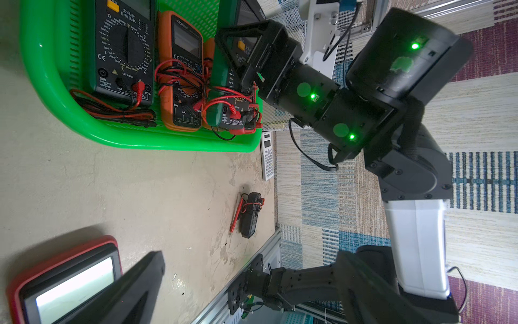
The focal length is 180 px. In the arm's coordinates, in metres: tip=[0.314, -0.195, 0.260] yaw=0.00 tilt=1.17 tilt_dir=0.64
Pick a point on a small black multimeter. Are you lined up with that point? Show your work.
Small black multimeter: at (119, 63)
Spot straight below the gripper: (66, 216)
Offset right in the picture ≈ 0.023 m
Offset up in the picture ≈ 0.175 m
Picture right, in the arm's axes = (cos(yaw), sin(yaw)) = (cos(0.00), sin(0.00)) = (1.000, 0.000)
Picture up, in the arm's axes = (-sin(yaw), cos(yaw)) = (0.000, 1.000)
Move = offset right × picture right + offset up × picture up = 0.023 × (1.000, 0.000) + 0.175 × (0.000, 1.000) = (0.023, 0.175) m
Target = tip + move = (0.314, -0.195) + (0.023, 0.175) = (0.337, -0.020) m
Length of the move = √(0.023² + 0.175²) = 0.177 m
Lined up (within 0.02 m)? 0.177 ≥ 0.02, so no
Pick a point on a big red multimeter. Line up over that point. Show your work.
Big red multimeter: at (180, 39)
Spot straight below the gripper: (66, 216)
Offset right in the picture ≈ 0.098 m
Offset up in the picture ≈ 0.248 m
Picture right, in the arm's axes = (cos(yaw), sin(yaw)) = (cos(0.00), sin(0.00)) = (1.000, 0.000)
Picture up, in the arm's axes = (-sin(yaw), cos(yaw)) = (0.000, 1.000)
Move = offset right × picture right + offset up × picture up = 0.098 × (1.000, 0.000) + 0.248 × (0.000, 1.000) = (0.098, 0.248) m
Target = tip + move = (0.314, -0.195) + (0.098, 0.248) = (0.412, 0.053) m
Length of the move = √(0.098² + 0.248²) = 0.267 m
Lined up to begin with (within 0.02 m)? 0.267 ≥ 0.02, so no
